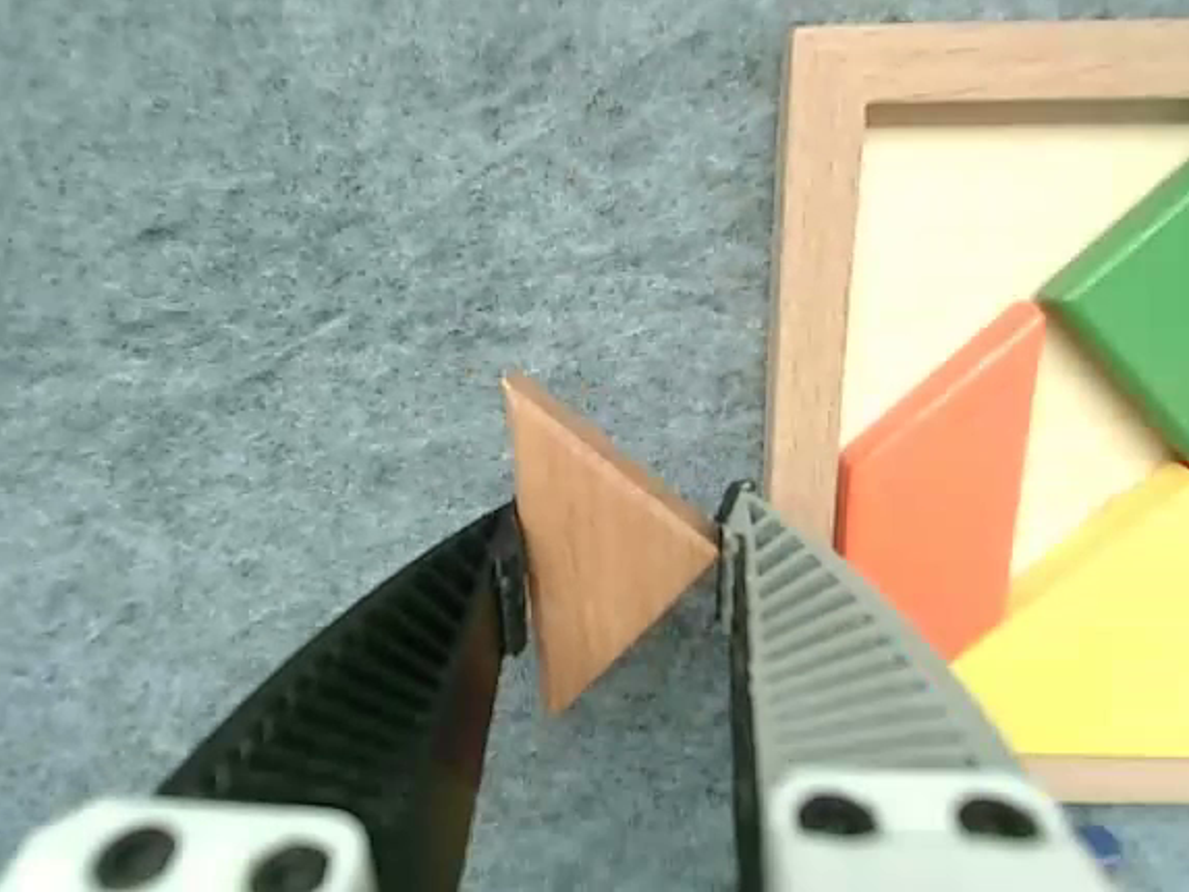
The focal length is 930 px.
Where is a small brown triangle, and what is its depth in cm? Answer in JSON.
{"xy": [615, 544], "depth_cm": 12.4}
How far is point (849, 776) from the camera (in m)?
0.08
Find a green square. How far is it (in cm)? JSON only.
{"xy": [1150, 295], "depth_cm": 12.9}
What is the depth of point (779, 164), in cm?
13.2
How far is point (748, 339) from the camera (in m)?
0.14
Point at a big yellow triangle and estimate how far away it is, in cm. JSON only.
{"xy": [1113, 658], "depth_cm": 14.6}
